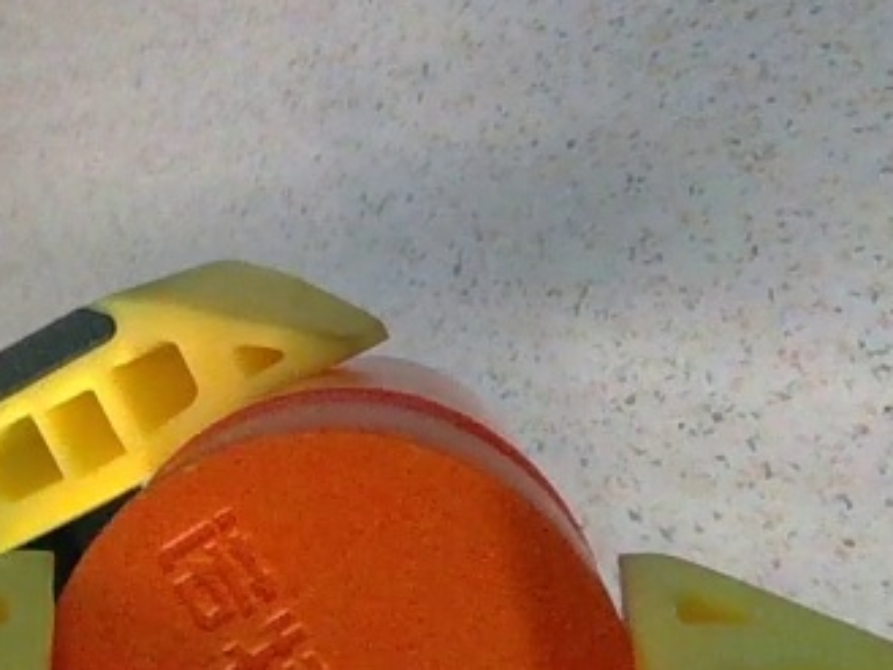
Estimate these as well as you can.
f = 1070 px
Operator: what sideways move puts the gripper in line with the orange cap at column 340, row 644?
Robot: left by 0.1 centimeters
